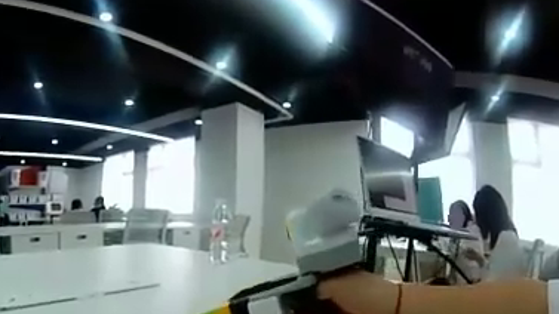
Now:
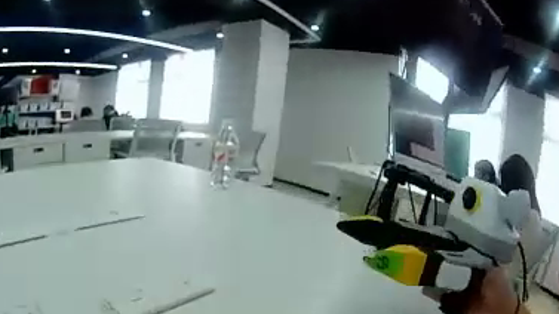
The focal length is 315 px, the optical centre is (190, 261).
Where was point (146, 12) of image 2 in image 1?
[129, 102]
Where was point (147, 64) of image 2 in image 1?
[131, 156]
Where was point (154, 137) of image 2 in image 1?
[144, 227]
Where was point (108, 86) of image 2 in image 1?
[95, 179]
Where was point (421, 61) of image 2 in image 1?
[385, 120]
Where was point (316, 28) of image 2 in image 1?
[288, 106]
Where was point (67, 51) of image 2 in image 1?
[55, 142]
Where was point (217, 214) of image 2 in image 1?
[222, 280]
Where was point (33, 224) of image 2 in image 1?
[60, 291]
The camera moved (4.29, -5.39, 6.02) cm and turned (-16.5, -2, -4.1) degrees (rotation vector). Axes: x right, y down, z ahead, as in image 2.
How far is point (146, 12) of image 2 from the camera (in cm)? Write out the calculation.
Match in image 1: (129, 102)
Lens distortion: too large to triangulate
Depth by eye ~ 350.7 cm
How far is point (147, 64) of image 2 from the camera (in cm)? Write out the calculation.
Match in image 1: (131, 156)
Lens distortion: too large to triangulate
Depth by eye ~ 526.4 cm
